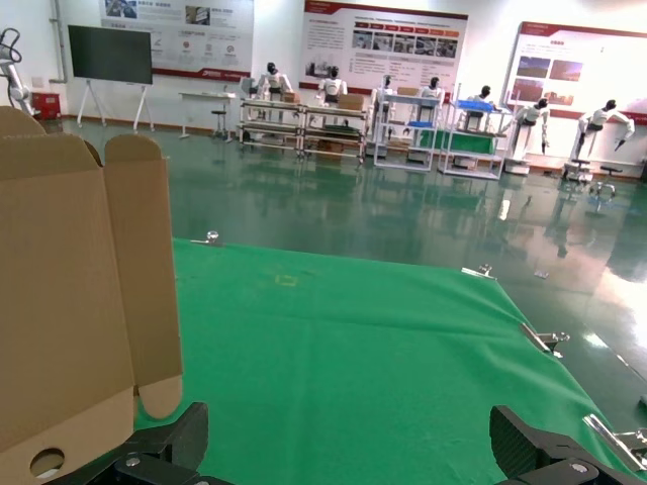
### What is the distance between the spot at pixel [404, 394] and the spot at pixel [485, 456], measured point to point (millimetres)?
My estimate is 110 millimetres.

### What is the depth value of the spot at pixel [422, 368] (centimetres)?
Depth: 53.8 centimetres.

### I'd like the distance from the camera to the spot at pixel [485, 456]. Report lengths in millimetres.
401 millimetres.

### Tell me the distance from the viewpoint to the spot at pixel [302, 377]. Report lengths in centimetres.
Depth: 49.1 centimetres.

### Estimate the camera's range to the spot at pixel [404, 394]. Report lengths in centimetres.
Depth: 48.2 centimetres.

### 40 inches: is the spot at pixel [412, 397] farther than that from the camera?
No.

